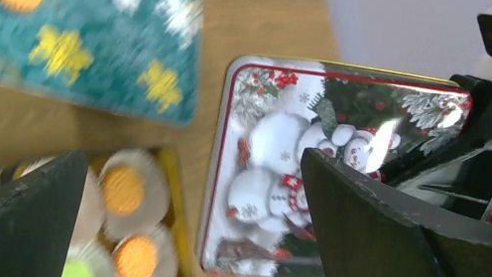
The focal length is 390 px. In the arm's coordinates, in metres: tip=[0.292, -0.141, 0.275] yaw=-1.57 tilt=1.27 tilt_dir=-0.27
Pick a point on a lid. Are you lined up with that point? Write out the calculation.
Lid: at (273, 144)
Going straight down, the gripper lands at: (1, 197)
Gap right in the picture ≈ 0.113 m
Gap up in the picture ≈ 0.028 m
Picture right, in the arm's axes = (cos(yaw), sin(yaw)) = (cos(-1.57), sin(-1.57)) = (0.001, -1.000)
Picture up, in the arm's axes = (-sin(yaw), cos(yaw)) = (1.000, 0.001)
Move = gap right × picture right + gap up × picture up = 0.113 × (0.001, -1.000) + 0.028 × (1.000, 0.001) = (0.028, -0.113) m
Target = tip + move = (0.292, -0.141) + (0.028, -0.113) = (0.320, -0.254) m
Length of the move = √(0.028² + (-0.113)²) = 0.116 m
Lined up (within 0.02 m)? 0.116 ≥ 0.02, so no
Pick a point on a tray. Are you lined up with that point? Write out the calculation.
Tray: at (89, 60)
Going straight down, the gripper lands at: (1, 197)
Gap right in the picture ≈ 0.071 m
Gap up in the picture ≈ 0.151 m
Picture right, in the arm's axes = (cos(yaw), sin(yaw)) = (cos(-1.57), sin(-1.57)) = (0.001, -1.000)
Picture up, in the arm's axes = (-sin(yaw), cos(yaw)) = (1.000, 0.001)
Move = gap right × picture right + gap up × picture up = 0.071 × (0.001, -1.000) + 0.151 × (1.000, 0.001) = (0.151, -0.071) m
Target = tip + move = (0.292, -0.141) + (0.151, -0.071) = (0.443, -0.212) m
Length of the move = √(0.151² + (-0.071)²) = 0.167 m
Lined up (within 0.02 m)? 0.167 ≥ 0.02, so no
